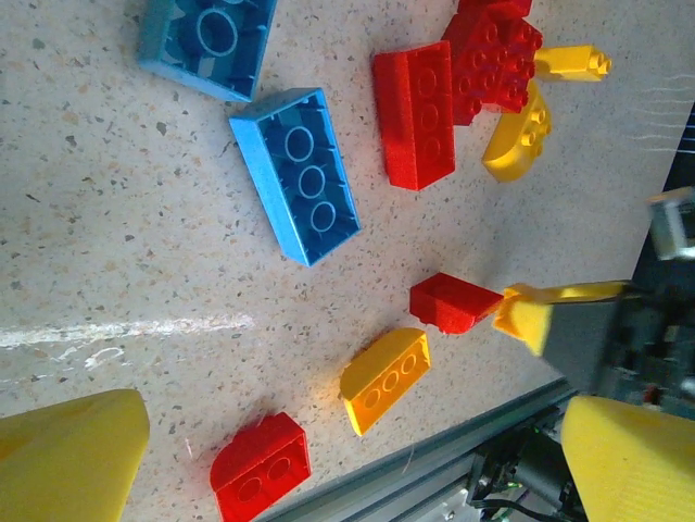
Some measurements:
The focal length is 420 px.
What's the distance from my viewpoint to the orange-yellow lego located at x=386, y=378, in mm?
It's about 242 millimetres away.
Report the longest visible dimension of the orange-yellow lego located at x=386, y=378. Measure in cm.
Around 6.5 centimetres long.
